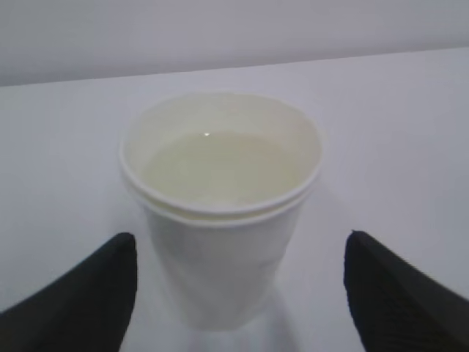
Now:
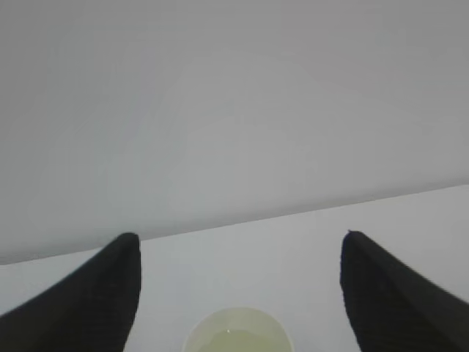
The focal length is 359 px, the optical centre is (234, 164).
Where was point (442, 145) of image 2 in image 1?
out of view
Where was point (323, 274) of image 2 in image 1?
[332, 119]
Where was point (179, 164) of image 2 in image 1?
out of view
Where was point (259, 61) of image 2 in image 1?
out of view
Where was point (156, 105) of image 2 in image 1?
out of view
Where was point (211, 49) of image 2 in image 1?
out of view
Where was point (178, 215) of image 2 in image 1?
[141, 55]
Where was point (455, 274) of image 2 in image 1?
out of view
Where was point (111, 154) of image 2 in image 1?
out of view
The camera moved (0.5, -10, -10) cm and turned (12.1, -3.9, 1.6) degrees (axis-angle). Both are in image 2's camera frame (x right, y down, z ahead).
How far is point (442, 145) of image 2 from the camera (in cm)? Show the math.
Same point in image 1: out of view, so can't triangulate
Depth ≈ 55.5 cm
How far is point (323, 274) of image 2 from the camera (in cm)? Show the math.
Same point in image 1: (332, 119)
Lens distortion: small
With the camera's turn undone = (332, 119) rotated by (-12.1, 3.9, -1.6) degrees = (358, 192)
Disparity in y = 192 − 274 = -82 px
Pixels from centre = 192 − 164 = 28 px
Depth = (focal length × move down − pixels from centre × move ahead) ÷ disparity = (359 × (-10) − 28 × (-10)) ÷ (-82) = (-3590 − (-280)) ÷ (-82) = -3310 ÷ (-82) = 40.4 cm
